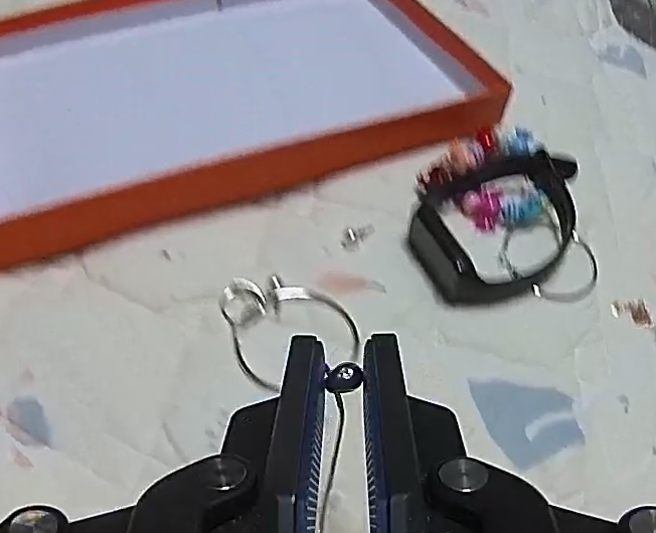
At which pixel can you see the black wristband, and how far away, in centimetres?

(484, 268), 28 centimetres

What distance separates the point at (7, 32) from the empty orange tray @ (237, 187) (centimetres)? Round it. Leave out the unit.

22

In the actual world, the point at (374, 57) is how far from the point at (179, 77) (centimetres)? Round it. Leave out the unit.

13

